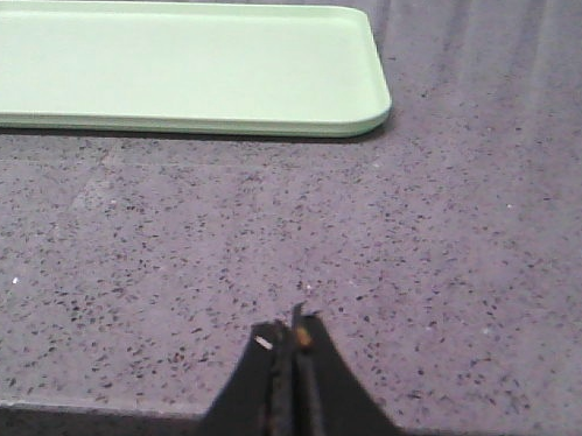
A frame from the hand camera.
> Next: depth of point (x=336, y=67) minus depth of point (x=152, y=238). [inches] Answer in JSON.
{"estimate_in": 7.2}
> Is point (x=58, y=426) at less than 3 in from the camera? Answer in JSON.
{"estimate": false}
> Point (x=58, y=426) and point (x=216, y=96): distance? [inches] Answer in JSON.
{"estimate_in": 9.9}
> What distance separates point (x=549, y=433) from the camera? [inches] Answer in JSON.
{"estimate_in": 6.8}
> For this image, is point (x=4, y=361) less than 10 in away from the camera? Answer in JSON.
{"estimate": true}
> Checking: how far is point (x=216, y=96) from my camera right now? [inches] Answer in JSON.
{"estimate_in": 15.0}
